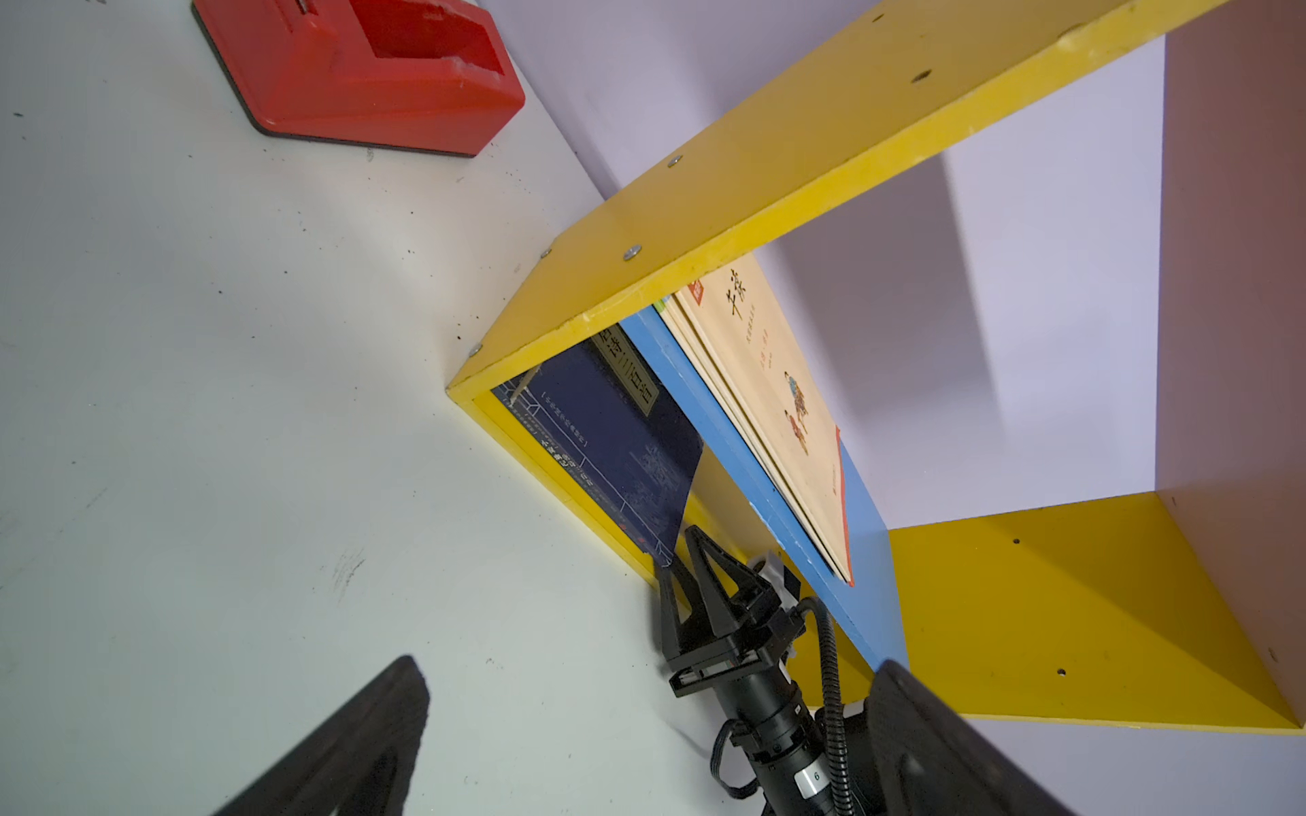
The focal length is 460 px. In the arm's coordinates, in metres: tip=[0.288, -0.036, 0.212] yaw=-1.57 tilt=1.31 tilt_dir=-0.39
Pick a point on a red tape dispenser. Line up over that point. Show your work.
Red tape dispenser: pixel (369, 72)
Spot straight below the gripper: (267, 727)
Error right in the picture ~ -0.096 m, after correcting for the viewing angle (in raw pixels, the point is right of the landing spot)
Error up in the picture ~ 0.254 m
Picture right, in the arm's axes = (cos(yaw), sin(yaw)) = (cos(-1.57), sin(-1.57)) = (0.001, -1.000)
Picture up, in the arm's axes = (-sin(yaw), cos(yaw)) = (1.000, 0.001)
Move = error right * picture right + error up * picture up = -0.096 * (0.001, -1.000) + 0.254 * (1.000, 0.001) = (0.254, 0.096) m
Goal = tip + move = (0.288, -0.036) + (0.254, 0.096) = (0.542, 0.060) m
Length of the move = sqrt(0.254**2 + 0.096**2) = 0.272 m
Already lined up (within 0.02 m)? 0.272 >= 0.02, so no
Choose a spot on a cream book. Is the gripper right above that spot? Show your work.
Cream book: pixel (723, 315)
Spot straight below the gripper: (267, 727)
Error right in the picture ~ 0.090 m
Error up in the picture ~ 0.190 m
Picture right, in the arm's axes = (cos(yaw), sin(yaw)) = (cos(-1.57), sin(-1.57)) = (0.001, -1.000)
Picture up, in the arm's axes = (-sin(yaw), cos(yaw)) = (1.000, 0.001)
Move = error right * picture right + error up * picture up = 0.090 * (0.001, -1.000) + 0.190 * (1.000, 0.001) = (0.190, -0.090) m
Goal = tip + move = (0.288, -0.036) + (0.190, -0.090) = (0.478, -0.126) m
Length of the move = sqrt(0.190**2 + (-0.090)**2) = 0.210 m
Lined up (within 0.02 m)? 0.210 >= 0.02, so no
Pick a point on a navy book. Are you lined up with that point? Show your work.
Navy book: pixel (592, 403)
Spot straight below the gripper: (267, 727)
Error right in the picture ~ 0.111 m
Error up in the picture ~ 0.198 m
Picture right, in the arm's axes = (cos(yaw), sin(yaw)) = (cos(-1.57), sin(-1.57)) = (0.001, -1.000)
Picture up, in the arm's axes = (-sin(yaw), cos(yaw)) = (1.000, 0.001)
Move = error right * picture right + error up * picture up = 0.111 * (0.001, -1.000) + 0.198 * (1.000, 0.001) = (0.198, -0.111) m
Goal = tip + move = (0.288, -0.036) + (0.198, -0.111) = (0.486, -0.147) m
Length of the move = sqrt(0.198**2 + (-0.111)**2) = 0.227 m
Lined up (within 0.02 m)? 0.227 >= 0.02, so no
